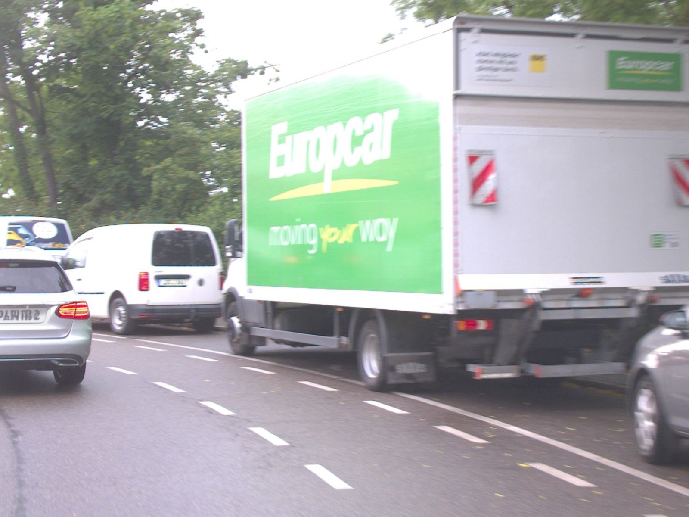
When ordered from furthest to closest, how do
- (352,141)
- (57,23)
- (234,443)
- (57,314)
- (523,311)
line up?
(57,23)
(352,141)
(57,314)
(523,311)
(234,443)

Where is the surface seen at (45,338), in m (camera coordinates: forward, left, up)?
(13.96, 2.82, -0.75)

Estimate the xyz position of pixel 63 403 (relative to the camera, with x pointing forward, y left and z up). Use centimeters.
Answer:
(1391, 265, -136)

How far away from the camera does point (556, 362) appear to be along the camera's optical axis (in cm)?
1364

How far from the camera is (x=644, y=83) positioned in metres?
13.2

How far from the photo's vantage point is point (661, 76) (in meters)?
13.3

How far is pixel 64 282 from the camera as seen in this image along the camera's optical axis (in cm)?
1412

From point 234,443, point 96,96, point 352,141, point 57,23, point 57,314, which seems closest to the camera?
point 234,443

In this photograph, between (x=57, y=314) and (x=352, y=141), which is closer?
(x=57, y=314)

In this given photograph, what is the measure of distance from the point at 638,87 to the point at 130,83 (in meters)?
20.4

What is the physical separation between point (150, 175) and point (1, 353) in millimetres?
20240

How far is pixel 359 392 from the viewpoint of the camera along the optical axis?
48.9ft

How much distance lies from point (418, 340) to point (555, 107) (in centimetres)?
290

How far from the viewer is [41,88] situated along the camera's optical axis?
134 feet

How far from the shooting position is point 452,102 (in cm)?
1282

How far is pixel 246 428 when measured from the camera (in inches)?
482

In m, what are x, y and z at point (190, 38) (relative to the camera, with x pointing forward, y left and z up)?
(33.40, 3.49, 4.95)

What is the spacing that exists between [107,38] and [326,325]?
46.8 ft

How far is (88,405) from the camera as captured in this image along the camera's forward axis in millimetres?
13727

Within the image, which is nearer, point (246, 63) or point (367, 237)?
point (367, 237)

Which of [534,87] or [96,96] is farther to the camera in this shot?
[96,96]

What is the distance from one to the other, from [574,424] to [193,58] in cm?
2104

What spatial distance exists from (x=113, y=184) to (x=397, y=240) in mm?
21067
